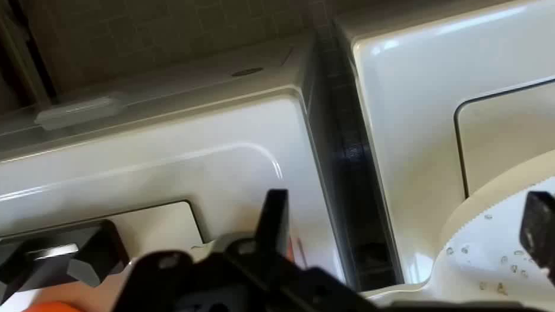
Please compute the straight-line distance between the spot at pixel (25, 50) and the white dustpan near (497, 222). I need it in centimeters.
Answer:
148.8 centimeters
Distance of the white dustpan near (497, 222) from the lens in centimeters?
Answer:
45.5 centimeters
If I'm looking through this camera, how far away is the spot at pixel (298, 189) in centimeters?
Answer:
47.3 centimeters
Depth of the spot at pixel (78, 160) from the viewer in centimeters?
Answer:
49.0 centimeters
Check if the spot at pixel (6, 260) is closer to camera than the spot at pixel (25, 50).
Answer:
yep
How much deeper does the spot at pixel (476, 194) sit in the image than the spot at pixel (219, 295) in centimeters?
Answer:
33.8 centimeters
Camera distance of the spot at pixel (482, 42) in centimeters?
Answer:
39.3 centimeters
